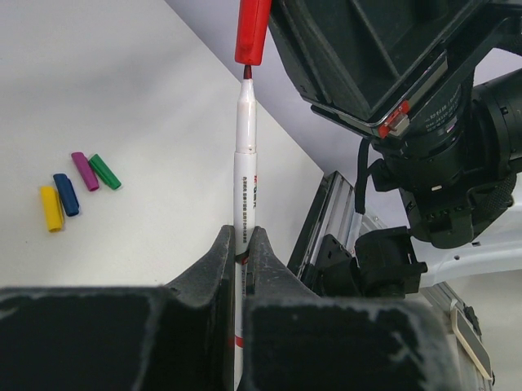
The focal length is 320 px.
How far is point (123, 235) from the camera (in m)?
0.321
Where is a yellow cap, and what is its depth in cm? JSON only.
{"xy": [51, 208], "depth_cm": 28.1}
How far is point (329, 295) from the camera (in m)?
0.448
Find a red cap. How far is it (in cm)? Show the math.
Pixel: (251, 31)
Edge pixels: (237, 30), (265, 33)
Size in pixels = √((265 − 237)² + (33 − 30)²) = 28 px
Actual size ≈ 1.0 cm
Depth = focal length × actual size ÷ size in pixels = 320 × 1.0 ÷ 28 = 11.4 cm
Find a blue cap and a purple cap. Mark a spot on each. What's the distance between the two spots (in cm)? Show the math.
Blue cap: pixel (66, 195), depth ≈ 29.5 cm
Purple cap: pixel (84, 171), depth ≈ 31.7 cm
Offset across the image ≈ 2.4 cm
Depth offset = 31.7 − 29.5 = 2.2 cm
Total distance = √(offset across the image² + depth offset²) = √(2.4² + 2.2²) = 3.3 cm
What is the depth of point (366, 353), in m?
0.031
